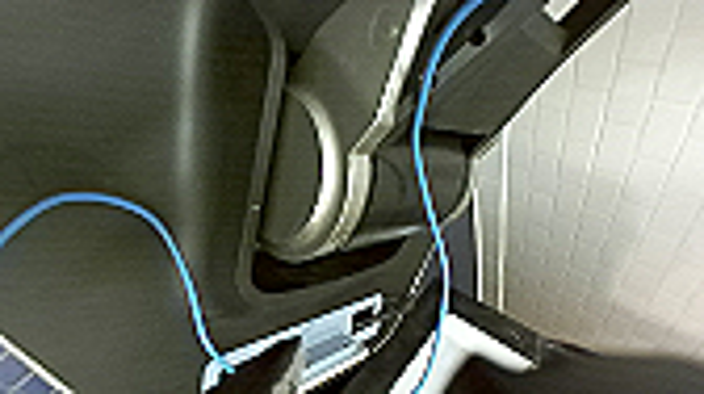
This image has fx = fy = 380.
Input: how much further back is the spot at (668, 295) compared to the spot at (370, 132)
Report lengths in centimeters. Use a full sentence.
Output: The difference in camera distance, the spot at (668, 295) minus the spot at (370, 132), is 96.3 cm.
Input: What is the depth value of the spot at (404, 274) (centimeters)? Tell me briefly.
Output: The spot at (404, 274) sits 47.8 cm from the camera.
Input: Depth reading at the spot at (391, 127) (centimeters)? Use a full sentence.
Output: Measured from the camera, the spot at (391, 127) is 20.4 cm away.
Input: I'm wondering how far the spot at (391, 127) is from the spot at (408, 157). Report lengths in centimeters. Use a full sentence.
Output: The direct distance between the spot at (408, 157) and the spot at (391, 127) works out to 4.0 cm.
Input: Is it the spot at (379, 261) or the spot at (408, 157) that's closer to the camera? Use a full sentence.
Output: When the spot at (379, 261) and the spot at (408, 157) are compared by distance to the camera, the closer is the spot at (408, 157).
